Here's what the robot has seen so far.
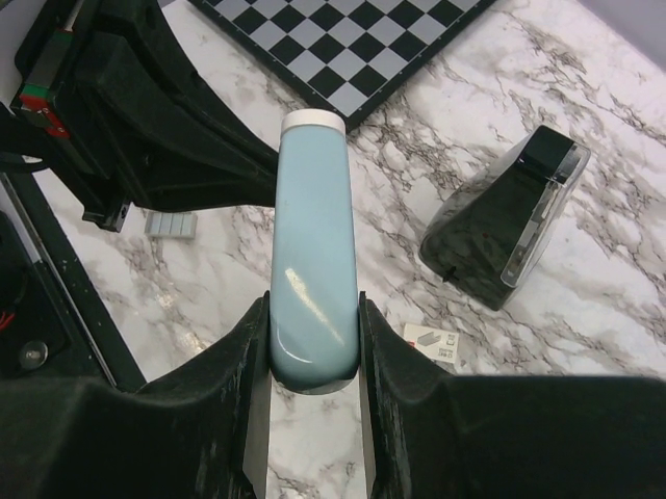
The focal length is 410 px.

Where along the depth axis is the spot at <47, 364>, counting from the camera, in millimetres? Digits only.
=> 430
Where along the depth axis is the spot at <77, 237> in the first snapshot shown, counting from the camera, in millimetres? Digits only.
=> 473
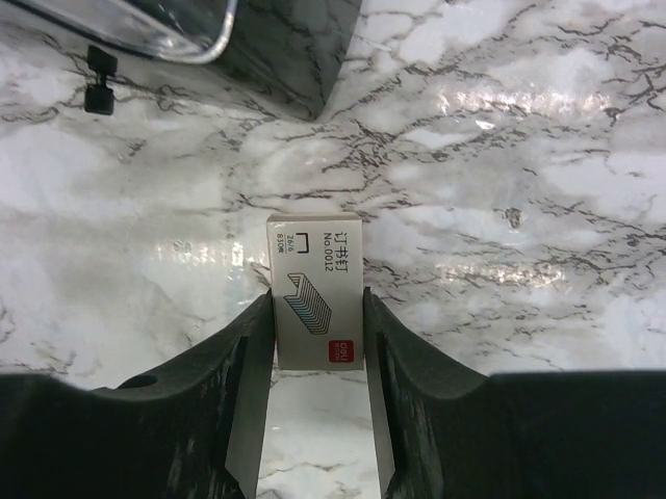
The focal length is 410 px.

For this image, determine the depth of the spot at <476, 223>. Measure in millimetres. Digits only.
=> 141
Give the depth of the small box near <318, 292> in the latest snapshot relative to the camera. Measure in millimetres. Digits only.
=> 136
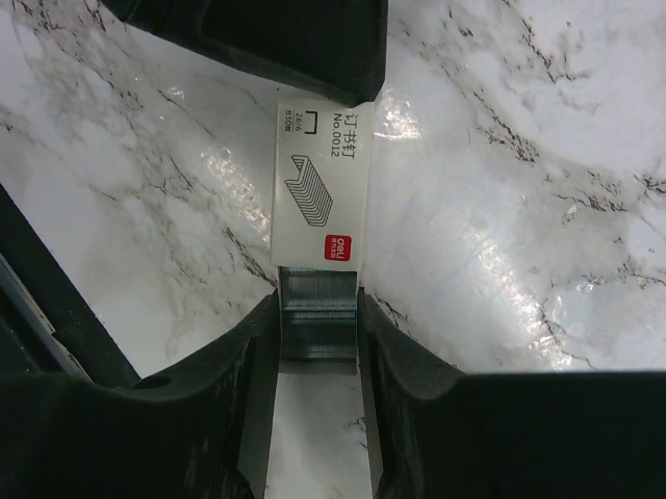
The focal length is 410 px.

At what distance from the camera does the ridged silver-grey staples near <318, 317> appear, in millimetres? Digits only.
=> 145
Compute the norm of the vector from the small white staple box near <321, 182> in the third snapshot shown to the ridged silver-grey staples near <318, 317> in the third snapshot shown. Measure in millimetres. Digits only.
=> 48
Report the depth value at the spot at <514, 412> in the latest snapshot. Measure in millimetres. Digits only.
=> 32
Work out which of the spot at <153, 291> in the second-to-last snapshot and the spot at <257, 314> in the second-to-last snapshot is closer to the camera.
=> spot at <257, 314> in the second-to-last snapshot
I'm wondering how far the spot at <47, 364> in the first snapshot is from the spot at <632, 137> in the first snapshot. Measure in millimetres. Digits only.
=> 709
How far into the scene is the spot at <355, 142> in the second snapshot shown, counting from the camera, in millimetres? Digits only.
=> 135
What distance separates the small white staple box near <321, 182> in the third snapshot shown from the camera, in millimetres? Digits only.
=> 131
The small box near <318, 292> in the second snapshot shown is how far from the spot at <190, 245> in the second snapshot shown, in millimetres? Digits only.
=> 52
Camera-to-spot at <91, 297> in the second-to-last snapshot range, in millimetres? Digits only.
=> 160
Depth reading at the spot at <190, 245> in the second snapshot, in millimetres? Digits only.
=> 151
